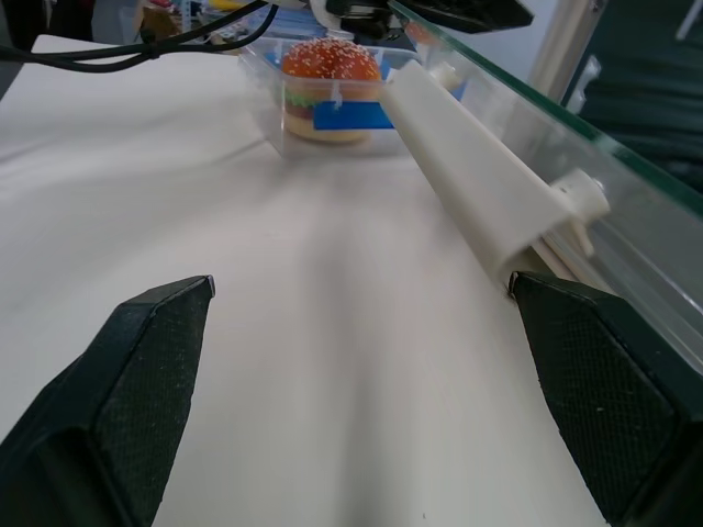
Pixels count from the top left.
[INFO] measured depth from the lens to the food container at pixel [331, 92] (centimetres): 32.3
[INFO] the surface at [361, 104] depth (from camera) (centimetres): 33.5
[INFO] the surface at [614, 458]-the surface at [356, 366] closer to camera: surface at [614, 458]
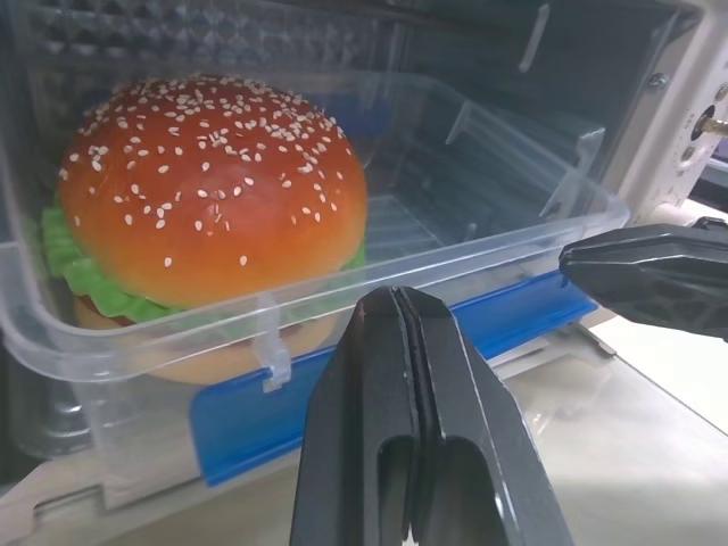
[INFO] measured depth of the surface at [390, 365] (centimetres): 6.8
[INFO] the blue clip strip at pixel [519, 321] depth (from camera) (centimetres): 18.7
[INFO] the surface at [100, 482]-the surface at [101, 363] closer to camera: surface at [101, 363]
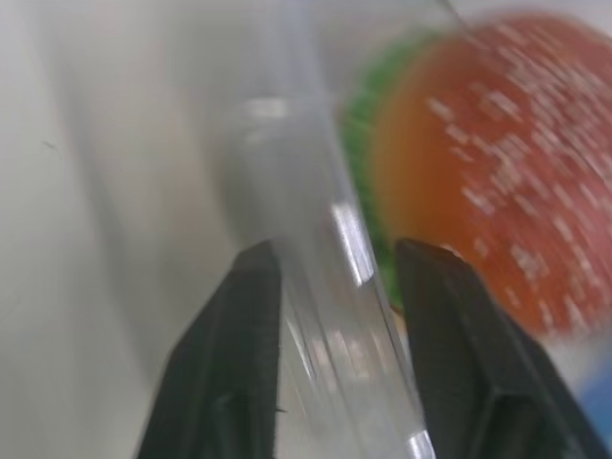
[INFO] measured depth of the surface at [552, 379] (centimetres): 6.4
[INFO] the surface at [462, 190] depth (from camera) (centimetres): 9.0
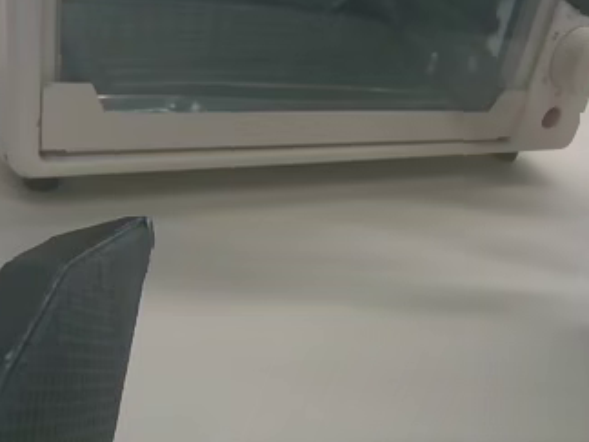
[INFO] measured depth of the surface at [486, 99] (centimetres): 35.8
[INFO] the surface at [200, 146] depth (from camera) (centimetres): 30.0
